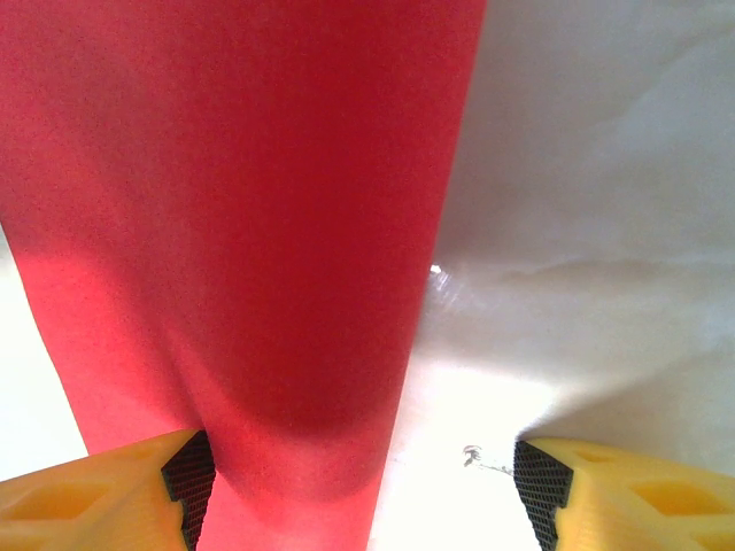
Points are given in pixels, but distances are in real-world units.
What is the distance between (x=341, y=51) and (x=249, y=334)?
4.7cm

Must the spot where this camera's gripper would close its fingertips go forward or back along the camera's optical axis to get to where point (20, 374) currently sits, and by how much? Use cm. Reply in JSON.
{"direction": "forward", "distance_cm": 2.7}

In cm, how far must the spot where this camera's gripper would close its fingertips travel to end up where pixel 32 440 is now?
11.6

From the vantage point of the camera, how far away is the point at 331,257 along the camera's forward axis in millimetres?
66

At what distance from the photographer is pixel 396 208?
62 mm

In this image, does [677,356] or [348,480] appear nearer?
[677,356]

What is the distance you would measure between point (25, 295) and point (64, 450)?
0.213 ft

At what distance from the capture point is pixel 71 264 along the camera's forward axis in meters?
0.09

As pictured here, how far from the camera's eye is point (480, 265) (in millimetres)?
70

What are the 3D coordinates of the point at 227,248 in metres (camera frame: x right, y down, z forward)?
(-0.022, -0.005, 0.070)

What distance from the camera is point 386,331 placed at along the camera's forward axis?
7.5cm

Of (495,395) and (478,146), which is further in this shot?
(495,395)

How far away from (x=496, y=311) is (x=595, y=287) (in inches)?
0.59

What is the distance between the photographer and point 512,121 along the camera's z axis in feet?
0.19

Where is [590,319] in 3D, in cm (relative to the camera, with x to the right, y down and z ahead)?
(3.5, 0.6, 7.0)

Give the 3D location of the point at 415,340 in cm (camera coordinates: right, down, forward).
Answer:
(0.8, 1.1, 8.1)

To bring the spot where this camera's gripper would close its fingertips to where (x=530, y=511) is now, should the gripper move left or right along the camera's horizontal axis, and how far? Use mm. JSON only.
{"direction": "right", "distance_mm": 33}

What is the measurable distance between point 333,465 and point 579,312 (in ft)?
0.18

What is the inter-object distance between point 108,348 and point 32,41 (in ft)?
0.20

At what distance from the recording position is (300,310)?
7.2 centimetres

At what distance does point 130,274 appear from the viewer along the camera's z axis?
8.2 cm

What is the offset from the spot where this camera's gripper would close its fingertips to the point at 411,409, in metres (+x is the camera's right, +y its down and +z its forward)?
(0.008, -0.009, -0.003)

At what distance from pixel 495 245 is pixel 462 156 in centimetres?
1.4

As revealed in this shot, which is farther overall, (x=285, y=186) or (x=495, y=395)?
(x=495, y=395)

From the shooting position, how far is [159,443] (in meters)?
0.08
